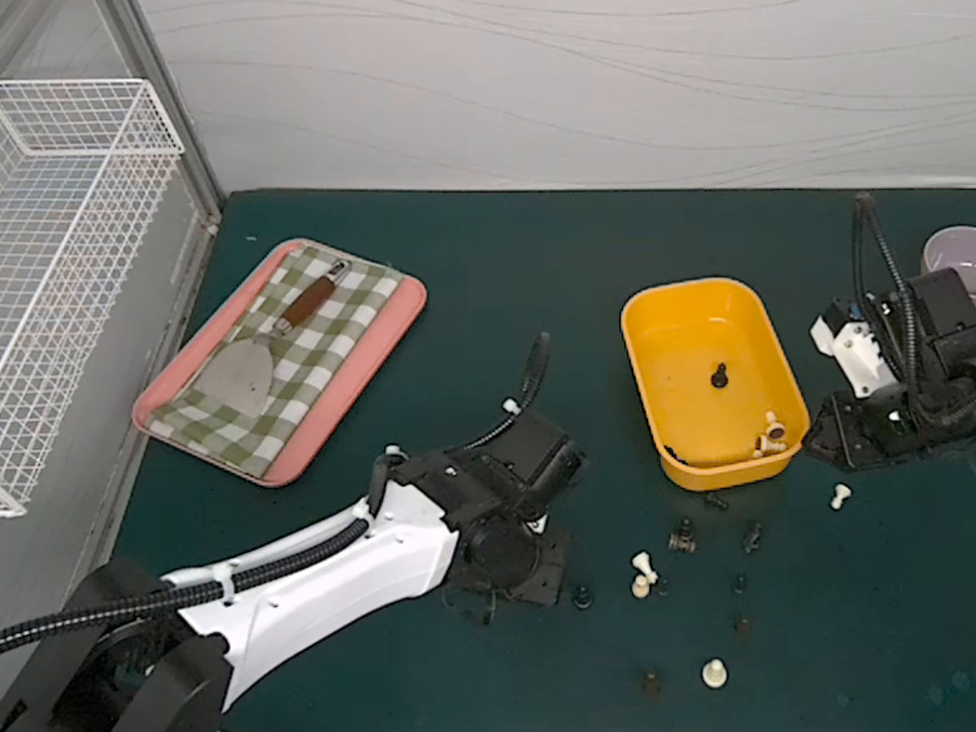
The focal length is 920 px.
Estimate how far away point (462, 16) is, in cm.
106.7
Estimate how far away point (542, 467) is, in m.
0.690
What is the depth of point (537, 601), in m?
0.770
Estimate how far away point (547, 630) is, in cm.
88.5
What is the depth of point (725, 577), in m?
0.898
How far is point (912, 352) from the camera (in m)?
0.680
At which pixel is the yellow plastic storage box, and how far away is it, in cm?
(723, 401), 104.2 cm
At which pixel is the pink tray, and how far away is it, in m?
(402, 310), 1.109 m
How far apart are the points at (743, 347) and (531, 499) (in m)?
0.461
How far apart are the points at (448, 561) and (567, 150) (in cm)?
73.2
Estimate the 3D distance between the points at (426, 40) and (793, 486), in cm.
65.6
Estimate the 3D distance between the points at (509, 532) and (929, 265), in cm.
66.9
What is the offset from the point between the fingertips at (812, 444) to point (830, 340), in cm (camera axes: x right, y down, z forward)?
0.5, -10.0, -4.7
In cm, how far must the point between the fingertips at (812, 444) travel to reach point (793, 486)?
12.0
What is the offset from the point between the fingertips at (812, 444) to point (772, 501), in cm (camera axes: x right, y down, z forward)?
-2.1, 7.6, 9.7
